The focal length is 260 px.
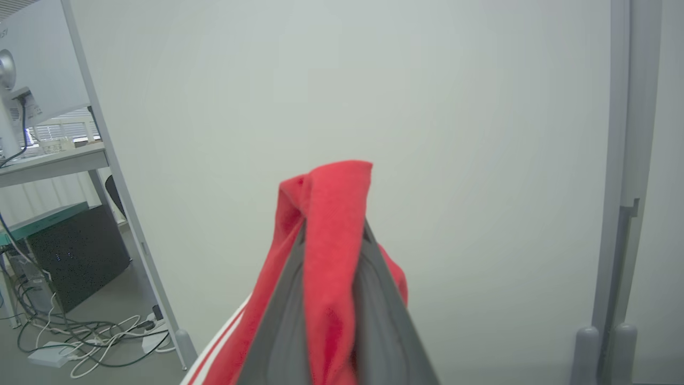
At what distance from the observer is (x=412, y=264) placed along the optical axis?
20.62 inches

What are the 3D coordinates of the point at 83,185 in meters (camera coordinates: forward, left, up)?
(1.947, 2.010, 0.006)

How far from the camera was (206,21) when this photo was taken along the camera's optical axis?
47.1cm

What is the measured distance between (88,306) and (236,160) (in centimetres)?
145.5

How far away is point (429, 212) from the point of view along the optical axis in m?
0.490

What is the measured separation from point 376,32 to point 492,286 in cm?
51.6

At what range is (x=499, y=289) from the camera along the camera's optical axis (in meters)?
0.504

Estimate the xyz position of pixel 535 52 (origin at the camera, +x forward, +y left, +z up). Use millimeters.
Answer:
(397, -305, 210)

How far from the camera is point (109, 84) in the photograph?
0.534 metres

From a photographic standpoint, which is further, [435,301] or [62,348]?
[62,348]

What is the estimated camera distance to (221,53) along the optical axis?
482mm

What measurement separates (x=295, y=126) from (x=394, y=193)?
226 mm

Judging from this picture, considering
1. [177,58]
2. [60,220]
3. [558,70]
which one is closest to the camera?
[558,70]

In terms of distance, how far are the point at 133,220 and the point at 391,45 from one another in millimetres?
699

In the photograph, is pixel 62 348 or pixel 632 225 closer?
pixel 632 225

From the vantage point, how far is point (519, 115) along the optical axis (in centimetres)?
42.3

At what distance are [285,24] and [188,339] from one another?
815 millimetres

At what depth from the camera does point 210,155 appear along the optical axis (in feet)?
1.774

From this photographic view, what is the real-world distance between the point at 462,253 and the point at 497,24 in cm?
39.5

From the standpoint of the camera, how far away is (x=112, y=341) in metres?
0.989

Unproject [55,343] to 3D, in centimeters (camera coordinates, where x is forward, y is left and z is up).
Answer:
(102.2, 121.7, -66.9)

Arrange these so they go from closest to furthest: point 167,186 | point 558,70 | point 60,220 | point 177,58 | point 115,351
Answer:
point 558,70 < point 177,58 < point 167,186 < point 115,351 < point 60,220

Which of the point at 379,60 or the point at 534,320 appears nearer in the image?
the point at 379,60
